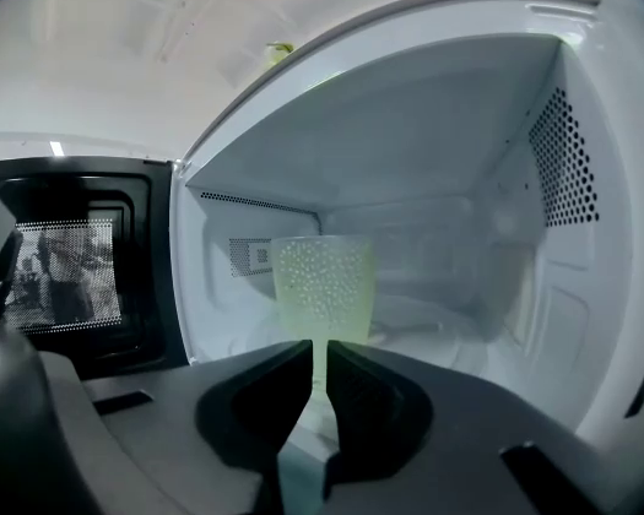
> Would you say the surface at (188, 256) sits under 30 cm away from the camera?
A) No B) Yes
B)
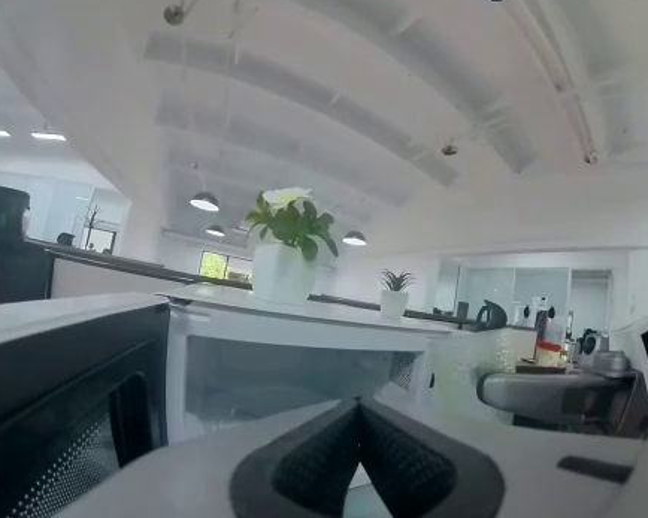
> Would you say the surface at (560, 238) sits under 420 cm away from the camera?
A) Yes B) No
A)
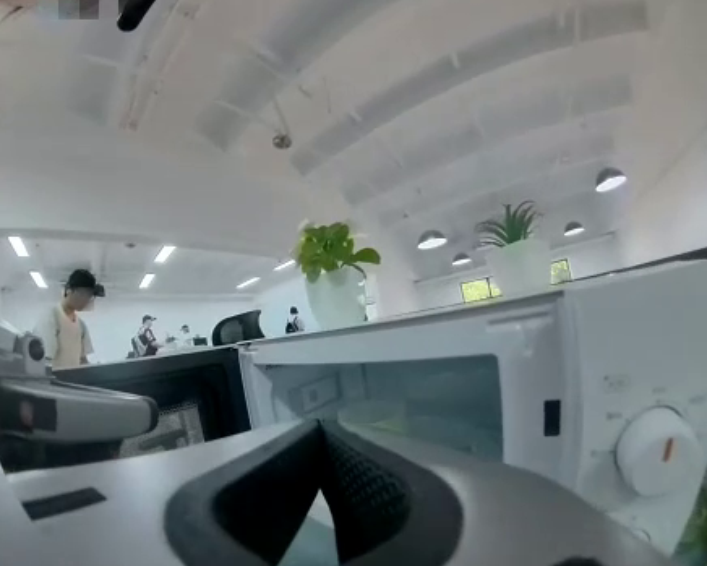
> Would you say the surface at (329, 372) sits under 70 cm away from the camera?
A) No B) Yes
B)
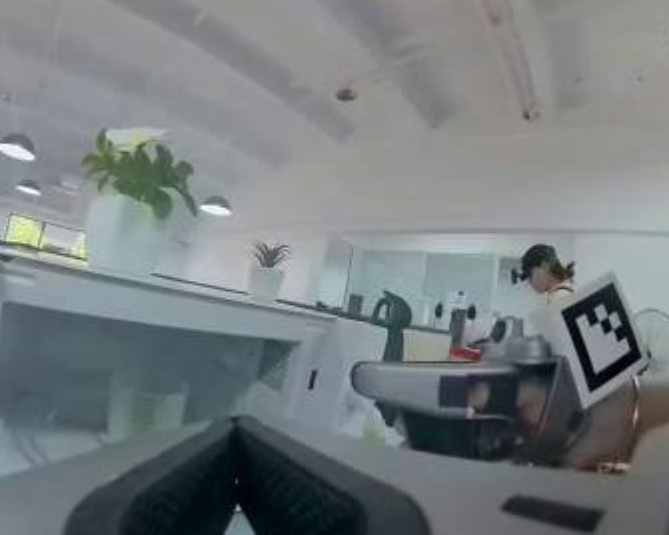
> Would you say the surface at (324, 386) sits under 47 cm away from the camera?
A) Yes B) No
A)
